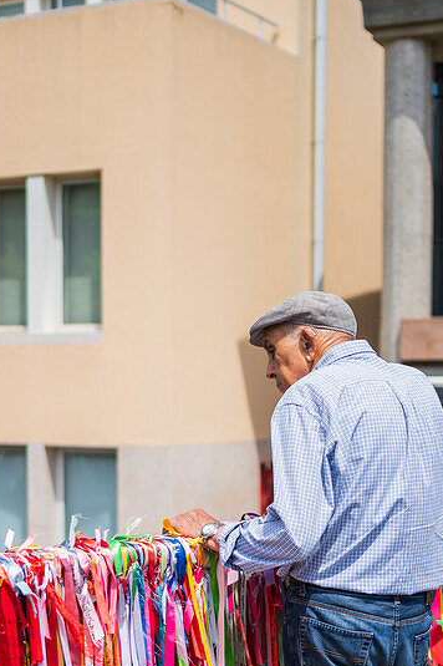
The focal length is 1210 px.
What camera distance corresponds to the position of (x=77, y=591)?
2.61 m

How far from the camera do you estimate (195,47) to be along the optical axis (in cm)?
1268

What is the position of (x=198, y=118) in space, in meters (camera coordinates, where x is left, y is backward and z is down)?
(0.24, -12.75, -2.18)

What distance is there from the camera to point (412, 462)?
2.77 meters

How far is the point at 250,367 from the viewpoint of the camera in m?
13.6

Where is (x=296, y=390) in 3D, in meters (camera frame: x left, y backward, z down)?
(-0.17, -2.79, 0.13)

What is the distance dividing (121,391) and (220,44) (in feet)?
12.6

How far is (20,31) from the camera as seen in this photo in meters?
13.0

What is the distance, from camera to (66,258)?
13.1 m

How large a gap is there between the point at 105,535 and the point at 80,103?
10.4m

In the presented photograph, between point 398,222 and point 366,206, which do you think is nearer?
point 398,222

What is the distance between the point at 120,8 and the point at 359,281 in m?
5.49

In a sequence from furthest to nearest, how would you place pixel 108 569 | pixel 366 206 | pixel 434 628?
pixel 366 206 > pixel 434 628 > pixel 108 569

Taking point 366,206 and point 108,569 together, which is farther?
point 366,206

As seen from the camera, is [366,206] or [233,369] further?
[366,206]

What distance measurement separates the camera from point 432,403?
291 centimetres

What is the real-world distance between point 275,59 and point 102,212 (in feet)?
10.1

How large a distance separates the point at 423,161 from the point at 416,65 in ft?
3.20

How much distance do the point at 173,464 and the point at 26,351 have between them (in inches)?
80.4

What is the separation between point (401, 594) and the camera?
272 centimetres

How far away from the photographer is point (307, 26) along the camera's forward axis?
14839 mm

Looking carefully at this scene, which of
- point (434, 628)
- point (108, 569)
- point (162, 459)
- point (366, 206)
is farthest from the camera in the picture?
point (366, 206)

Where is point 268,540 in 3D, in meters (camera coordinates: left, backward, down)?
(-0.11, -2.69, 0.47)
